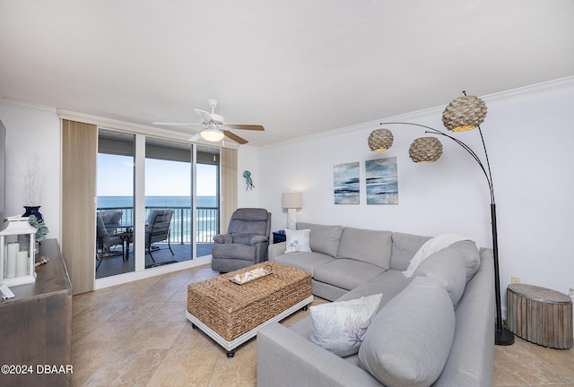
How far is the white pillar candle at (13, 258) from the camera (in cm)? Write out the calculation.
Endpoints: (13, 242), (12, 277)
True size ≈ 24.5 cm
Size in pixels = √((13 − 12)² + (277 − 242)²) = 35 px
Focal length ≈ 230 px
Distance = focal length × true size / size in pixels = 230 × 24.5 / 35 = 161.0 cm
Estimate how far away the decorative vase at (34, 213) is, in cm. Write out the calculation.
Endpoints: (21, 215), (42, 215)
True size ≈ 22.4 cm
Size in pixels = 42 − 21 = 21 px
Distance = focal length × true size / size in pixels = 230 × 22.4 / 21 = 245.3 cm
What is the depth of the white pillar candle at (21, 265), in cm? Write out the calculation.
Endpoints: (22, 250), (22, 276)
True size ≈ 18.1 cm
Size in pixels = 276 − 250 = 26 px
Distance = focal length × true size / size in pixels = 230 × 18.1 / 26 = 160.1 cm
